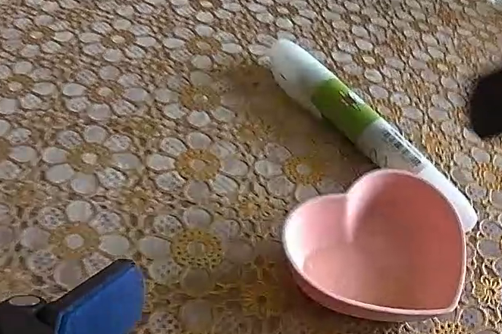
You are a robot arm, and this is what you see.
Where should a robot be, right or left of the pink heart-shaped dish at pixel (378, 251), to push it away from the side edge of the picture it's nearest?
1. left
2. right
2.
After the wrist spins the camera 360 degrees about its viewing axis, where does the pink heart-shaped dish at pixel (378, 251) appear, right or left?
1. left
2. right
2.
